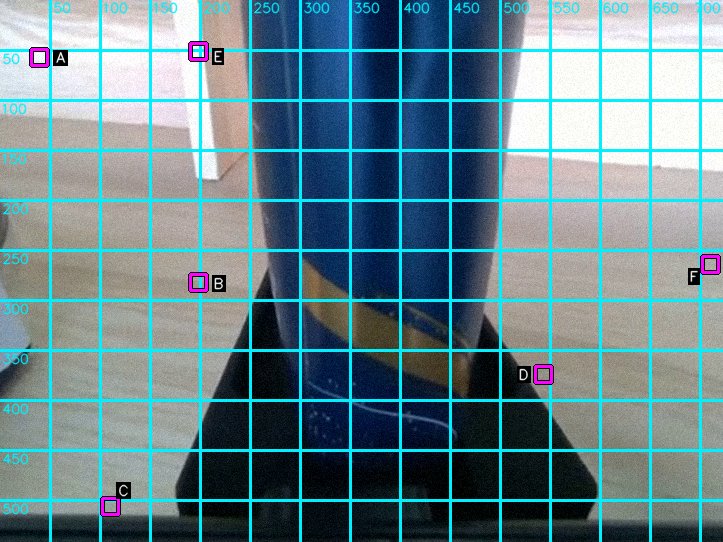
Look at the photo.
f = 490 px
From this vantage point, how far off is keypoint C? Close to 15.7 cm.
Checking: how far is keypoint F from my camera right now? Roughly 28.1 cm from the viewpoint.
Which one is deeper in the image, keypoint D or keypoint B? That would be keypoint B.
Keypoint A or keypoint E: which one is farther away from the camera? I think keypoint A.
